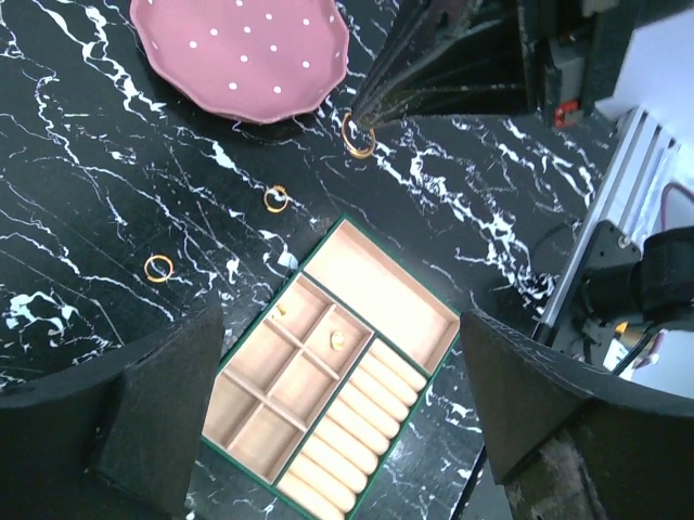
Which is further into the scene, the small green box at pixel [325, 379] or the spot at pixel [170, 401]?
the small green box at pixel [325, 379]
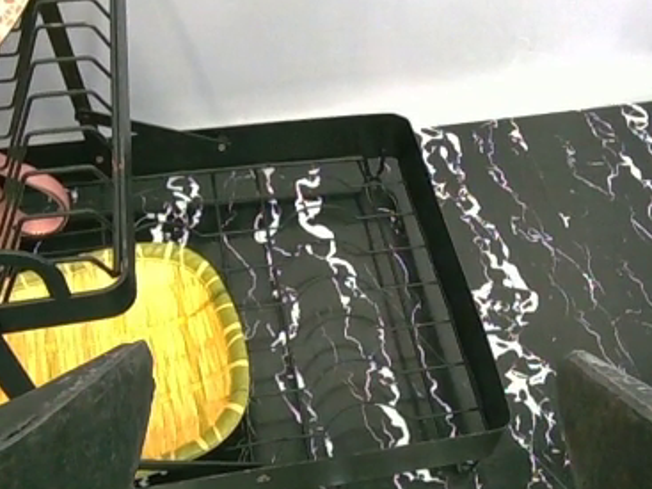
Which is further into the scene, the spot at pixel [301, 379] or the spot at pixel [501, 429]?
the spot at pixel [301, 379]
